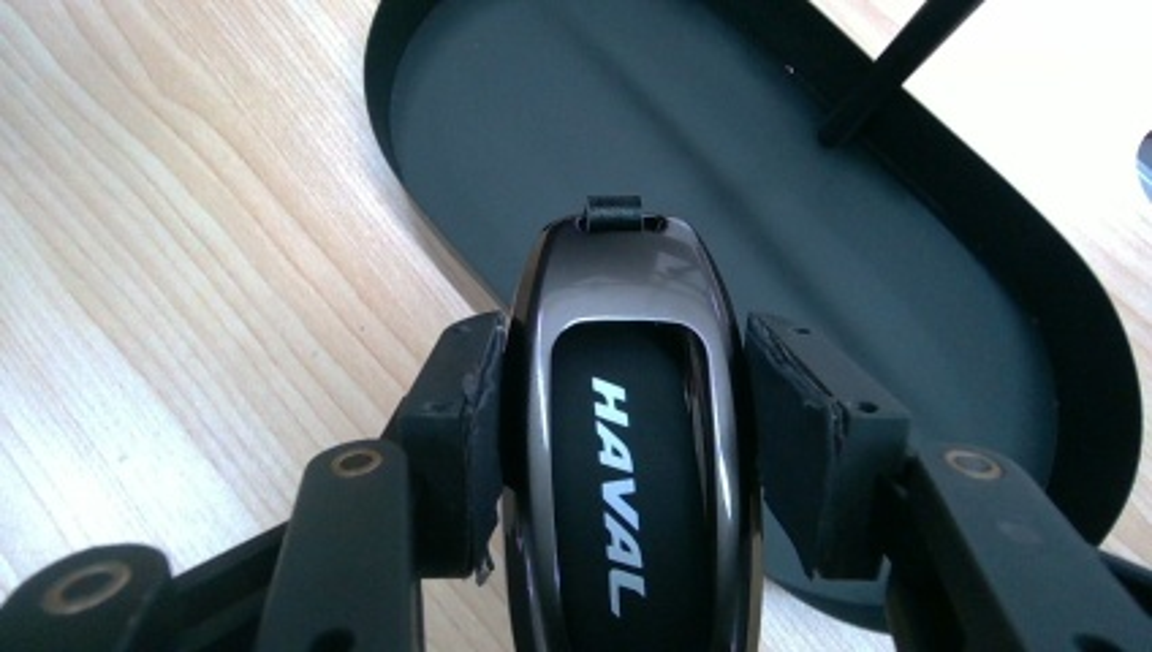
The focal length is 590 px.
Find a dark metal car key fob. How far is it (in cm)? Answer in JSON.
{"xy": [628, 474], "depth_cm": 8.3}
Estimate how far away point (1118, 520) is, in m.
0.208
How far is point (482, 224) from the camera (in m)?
0.220
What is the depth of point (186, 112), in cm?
22.4
